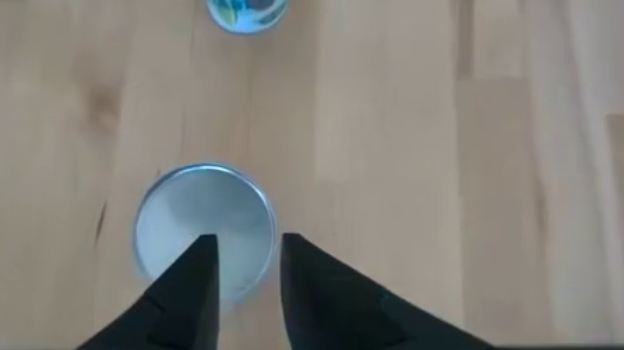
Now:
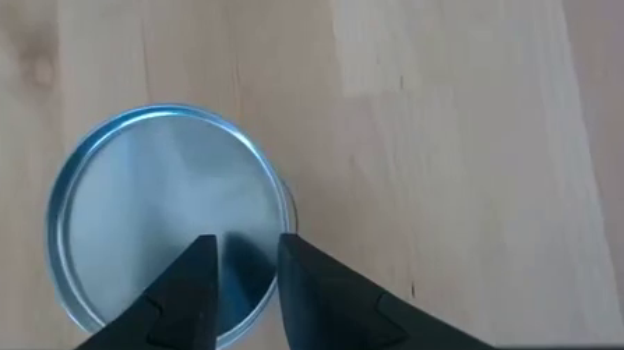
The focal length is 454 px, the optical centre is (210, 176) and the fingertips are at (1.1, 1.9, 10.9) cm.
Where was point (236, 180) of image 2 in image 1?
[251, 215]
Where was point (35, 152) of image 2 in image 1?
[88, 178]
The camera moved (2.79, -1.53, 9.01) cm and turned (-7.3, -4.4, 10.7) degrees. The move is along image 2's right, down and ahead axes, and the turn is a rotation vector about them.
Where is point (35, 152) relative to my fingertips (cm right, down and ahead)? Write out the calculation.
Same point in image 1: (88, 178)
Lens distortion: small
Without the rotation = (88, 178) rotated by (7.3, 4.4, -10.7) degrees = (121, 140)
Disparity in x = 121 - 35 = 86 px
Pixels from centre = 121 - 210 = -89 px
Depth = (focal length * move right - pixels from centre * move ahead) / disparity = (454 * 2.79 - (-89) * 9.01) / 86 = (1266.66 - (-801.89)) / 86 = 2068.55 / 86 = 24.1 cm
Right of the camera = (x - centre x) * depth / focal length = (35 - 210) * 24.1 / 454 = -9.3 cm
Down from the camera = (y - centre y) * depth / focal length = (152 - 176) * 24.1 / 454 = -1.3 cm
Offset = (right, down, depth) - fingertips = (-9.3, -1.3, 24.1) - (1.1, 1.9, 10.9) = (-10.4, -3.2, 13.2) cm
Is that point where the fingertips would close? no
